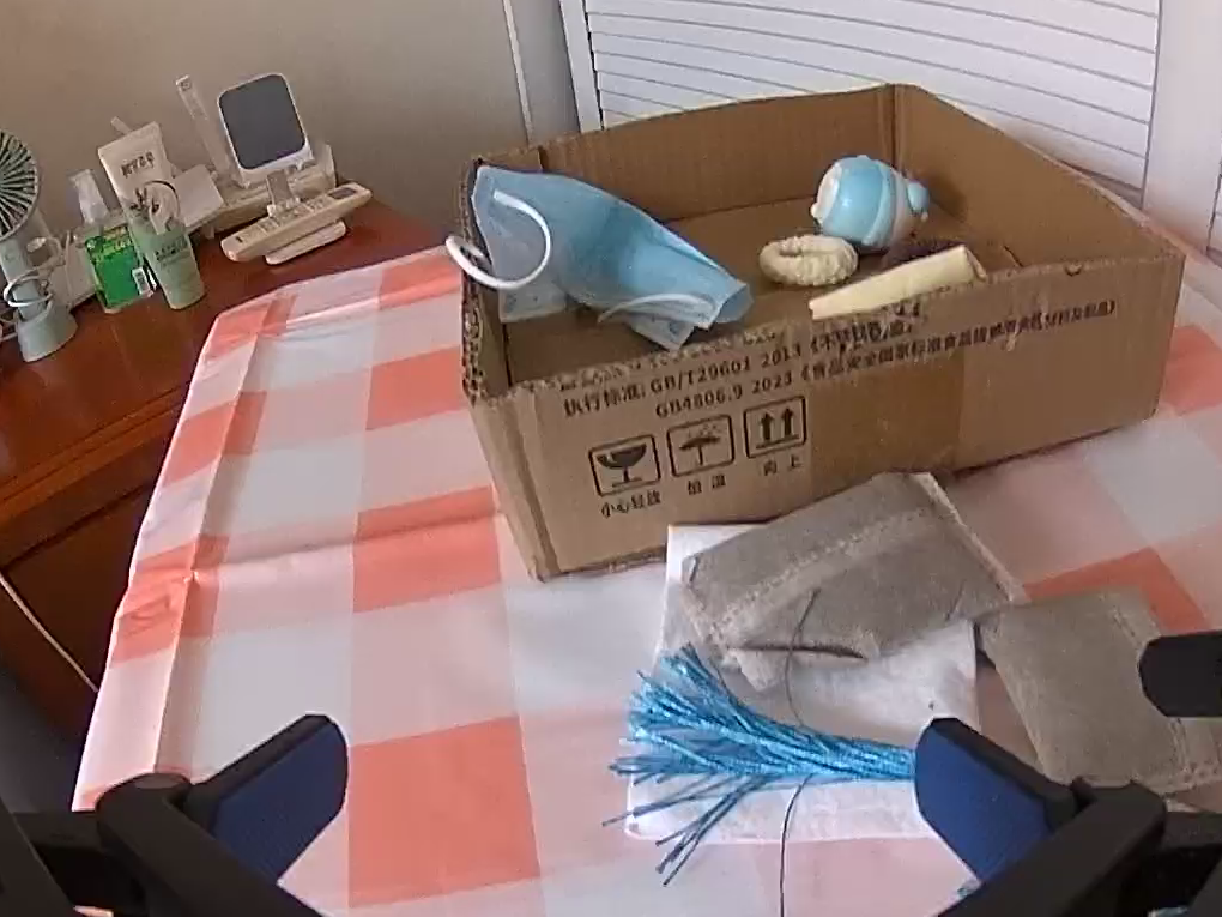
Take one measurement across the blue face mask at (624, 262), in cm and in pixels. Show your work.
Physical size ≈ 10.7 cm
Edges: (482, 238), (743, 283)
Apparent size = √((743 − 482)² + (283 − 238)²) = 265 px
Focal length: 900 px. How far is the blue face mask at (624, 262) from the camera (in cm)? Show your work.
Depth = focal length × physical size ÷ apparent size = 900 × 10.7 ÷ 265 = 36.3 cm
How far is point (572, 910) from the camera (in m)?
0.218
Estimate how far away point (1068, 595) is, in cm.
25.2
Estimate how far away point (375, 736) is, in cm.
26.8
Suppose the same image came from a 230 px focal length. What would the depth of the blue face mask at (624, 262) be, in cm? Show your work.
Depth = focal length × physical size ÷ apparent size = 230 × 10.7 ÷ 265 = 9.3 cm
